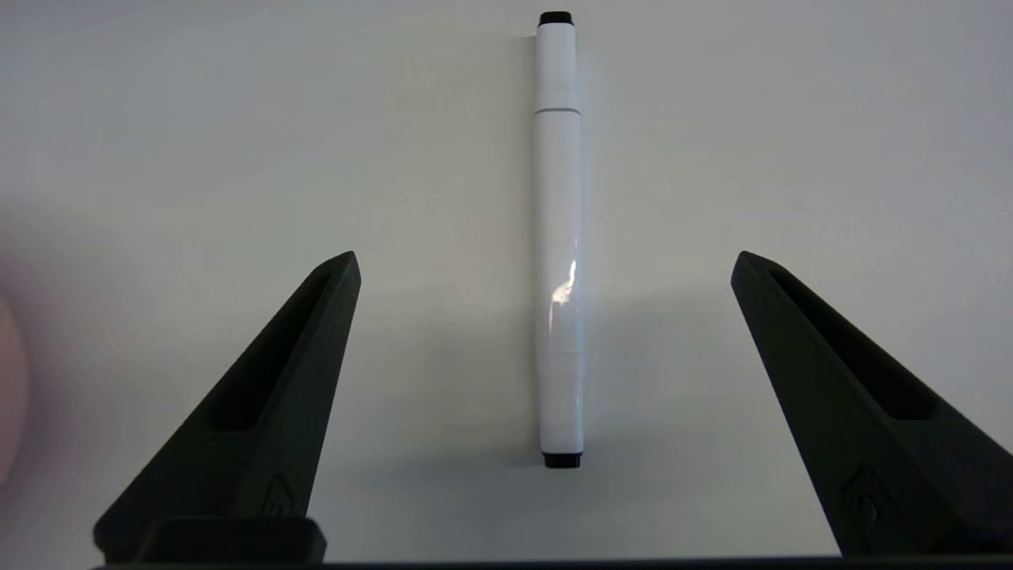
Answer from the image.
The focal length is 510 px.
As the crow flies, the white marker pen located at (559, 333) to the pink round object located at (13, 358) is 18.7 cm.
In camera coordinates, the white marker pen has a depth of 18.5 cm.
